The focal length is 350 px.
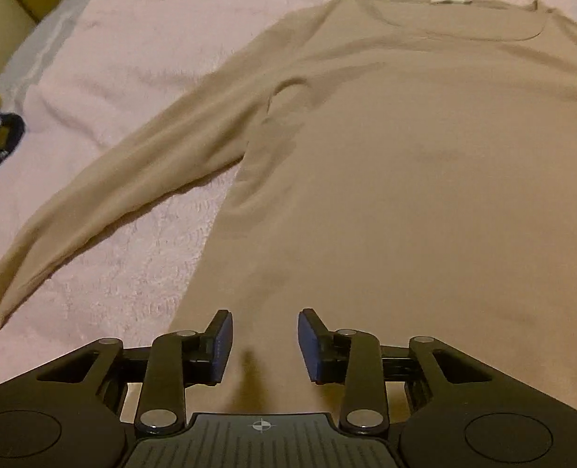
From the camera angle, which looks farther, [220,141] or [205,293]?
[220,141]

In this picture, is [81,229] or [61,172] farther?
[61,172]

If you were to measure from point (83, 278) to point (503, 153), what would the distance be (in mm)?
330

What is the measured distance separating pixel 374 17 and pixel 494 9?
0.451 feet

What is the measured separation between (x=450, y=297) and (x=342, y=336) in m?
0.100

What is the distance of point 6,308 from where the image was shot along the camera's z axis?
9.99 inches

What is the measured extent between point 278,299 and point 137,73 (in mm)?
345

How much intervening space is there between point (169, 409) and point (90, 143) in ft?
1.213

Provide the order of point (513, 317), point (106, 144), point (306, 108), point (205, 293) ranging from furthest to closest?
point (106, 144) > point (306, 108) > point (205, 293) > point (513, 317)

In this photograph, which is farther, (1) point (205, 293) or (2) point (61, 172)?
(2) point (61, 172)

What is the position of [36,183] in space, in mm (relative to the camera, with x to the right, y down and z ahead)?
(-304, -65, 346)

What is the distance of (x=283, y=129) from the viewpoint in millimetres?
260

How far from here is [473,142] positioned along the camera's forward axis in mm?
212

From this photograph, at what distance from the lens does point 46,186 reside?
335 mm

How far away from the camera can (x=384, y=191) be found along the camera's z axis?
0.213 m

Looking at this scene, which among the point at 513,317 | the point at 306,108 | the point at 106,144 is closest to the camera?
the point at 513,317

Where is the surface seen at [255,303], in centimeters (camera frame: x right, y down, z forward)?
(-1.9, 4.0, 20.0)

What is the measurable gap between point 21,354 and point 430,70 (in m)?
0.423

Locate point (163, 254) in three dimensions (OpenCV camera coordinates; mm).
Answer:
(-90, 15, 242)

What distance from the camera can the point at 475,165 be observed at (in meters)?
0.204

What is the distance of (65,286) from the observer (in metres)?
0.251

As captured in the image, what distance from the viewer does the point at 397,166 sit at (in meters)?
0.218

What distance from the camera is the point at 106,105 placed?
36.4 centimetres
